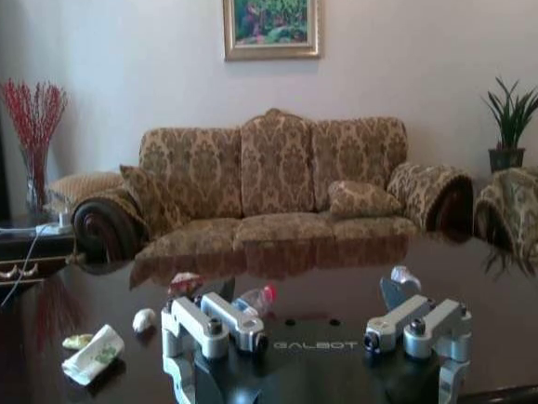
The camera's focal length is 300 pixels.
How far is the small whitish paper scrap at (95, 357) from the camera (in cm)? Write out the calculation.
Real span ≈ 5.6 cm
Opposite edges: (85, 347), (105, 368)
Span in the image = √((105 - 85)² + (368 - 347)²) = 29 px
Distance from the camera = focal length × real span / span in the image = 300 × 5.6 / 29 = 57.9 cm
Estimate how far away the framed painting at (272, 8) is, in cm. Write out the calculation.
Real span ≈ 77.5 cm
Opposite edges: (223, 8), (319, 8)
Span in the image = 319 - 223 = 96 px
Distance from the camera = focal length × real span / span in the image = 300 × 77.5 / 96 = 242.2 cm
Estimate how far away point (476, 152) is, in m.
2.615
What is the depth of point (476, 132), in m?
2.609
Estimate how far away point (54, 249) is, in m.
1.666
